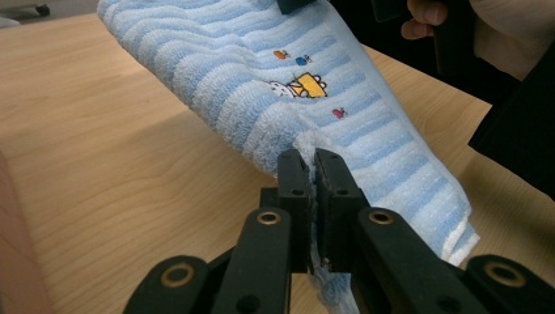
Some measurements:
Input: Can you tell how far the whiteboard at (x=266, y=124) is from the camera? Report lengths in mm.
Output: Whiteboard not visible
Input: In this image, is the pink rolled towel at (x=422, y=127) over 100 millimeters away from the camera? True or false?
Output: No pink rolled towel in view
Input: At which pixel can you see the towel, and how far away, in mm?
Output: (x=308, y=98), 186 millimeters
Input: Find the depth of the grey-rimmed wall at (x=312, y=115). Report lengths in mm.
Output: Not visible
